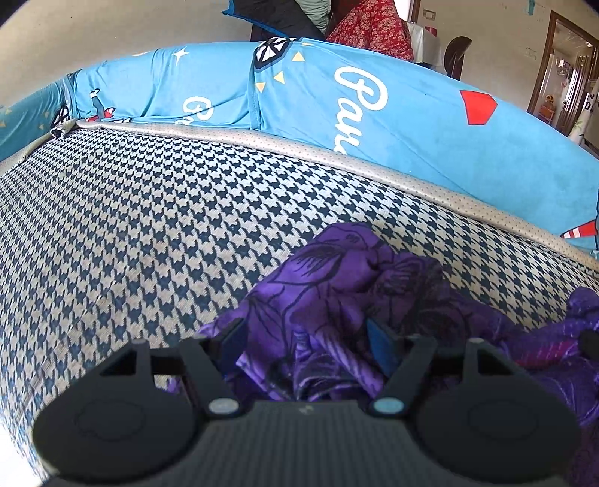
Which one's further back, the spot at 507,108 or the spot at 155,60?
The spot at 155,60
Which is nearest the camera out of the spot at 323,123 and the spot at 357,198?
The spot at 357,198
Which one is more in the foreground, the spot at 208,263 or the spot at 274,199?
The spot at 208,263
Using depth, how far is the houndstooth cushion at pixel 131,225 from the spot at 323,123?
~30.0 cm
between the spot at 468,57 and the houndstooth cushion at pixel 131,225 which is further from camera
The spot at 468,57
